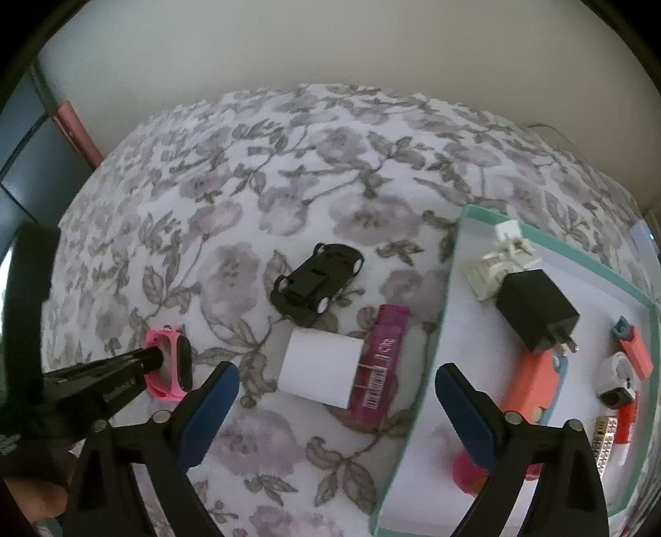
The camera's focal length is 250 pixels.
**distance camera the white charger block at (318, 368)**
13.9 centimeters

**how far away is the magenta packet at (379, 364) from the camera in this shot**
15.3 centimeters

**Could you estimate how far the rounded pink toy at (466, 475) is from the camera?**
10.1 centimeters

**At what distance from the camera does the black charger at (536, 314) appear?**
12.3 centimeters

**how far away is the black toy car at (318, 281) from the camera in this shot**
16.0 centimeters

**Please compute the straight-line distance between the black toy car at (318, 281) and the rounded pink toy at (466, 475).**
15.1 centimeters

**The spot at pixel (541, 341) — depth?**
11.5 centimeters

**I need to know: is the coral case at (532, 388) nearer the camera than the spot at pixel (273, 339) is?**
yes

